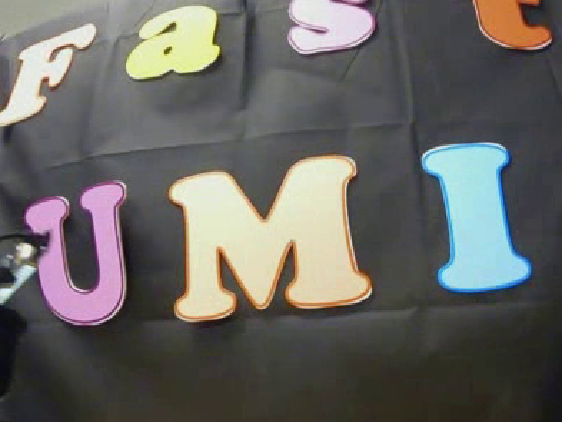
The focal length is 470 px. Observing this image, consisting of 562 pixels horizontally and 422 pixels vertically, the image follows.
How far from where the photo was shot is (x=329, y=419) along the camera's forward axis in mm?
759

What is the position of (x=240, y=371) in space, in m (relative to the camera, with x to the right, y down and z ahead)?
(-0.083, 0.339, 0.811)

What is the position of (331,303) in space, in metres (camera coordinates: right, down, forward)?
(0.090, 0.190, 0.801)

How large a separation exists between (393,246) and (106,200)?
603 millimetres

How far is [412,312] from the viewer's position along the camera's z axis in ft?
2.502

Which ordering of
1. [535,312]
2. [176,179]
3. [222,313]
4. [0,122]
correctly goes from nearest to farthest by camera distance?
[535,312]
[222,313]
[176,179]
[0,122]

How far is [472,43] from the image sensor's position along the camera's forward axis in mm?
872

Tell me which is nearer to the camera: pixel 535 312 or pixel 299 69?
pixel 535 312

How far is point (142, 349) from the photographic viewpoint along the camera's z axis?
2.825ft

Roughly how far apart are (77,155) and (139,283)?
0.390m

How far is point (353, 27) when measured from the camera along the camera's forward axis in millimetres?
954

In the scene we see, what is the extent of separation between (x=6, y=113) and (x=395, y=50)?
3.375 feet

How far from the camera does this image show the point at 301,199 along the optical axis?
0.869m

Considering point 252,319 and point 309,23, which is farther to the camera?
point 309,23

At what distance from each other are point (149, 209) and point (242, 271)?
25.2 cm

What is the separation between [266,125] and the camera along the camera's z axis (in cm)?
92.6

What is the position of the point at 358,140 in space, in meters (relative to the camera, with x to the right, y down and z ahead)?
(0.145, -0.160, 0.879)

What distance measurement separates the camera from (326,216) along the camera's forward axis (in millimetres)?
849

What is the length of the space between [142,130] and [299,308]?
56.1cm

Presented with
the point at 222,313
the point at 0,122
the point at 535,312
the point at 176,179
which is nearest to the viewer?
the point at 535,312

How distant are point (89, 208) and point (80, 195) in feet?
0.170

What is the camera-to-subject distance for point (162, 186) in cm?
92.7
